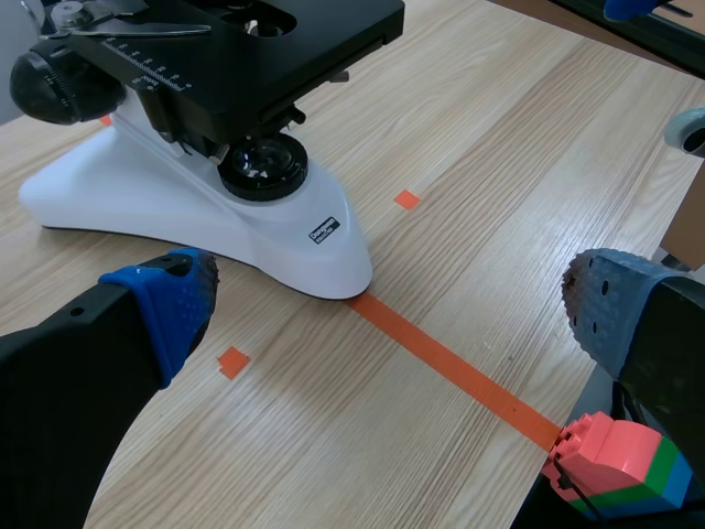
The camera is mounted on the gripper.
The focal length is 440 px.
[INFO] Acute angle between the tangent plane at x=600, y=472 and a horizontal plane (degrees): 79
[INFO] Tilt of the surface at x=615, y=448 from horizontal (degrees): 26
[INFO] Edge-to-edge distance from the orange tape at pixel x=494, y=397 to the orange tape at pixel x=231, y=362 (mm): 87
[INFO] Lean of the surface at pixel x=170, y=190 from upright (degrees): 67
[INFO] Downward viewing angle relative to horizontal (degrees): 54
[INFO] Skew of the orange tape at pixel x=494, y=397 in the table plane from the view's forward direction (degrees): 52
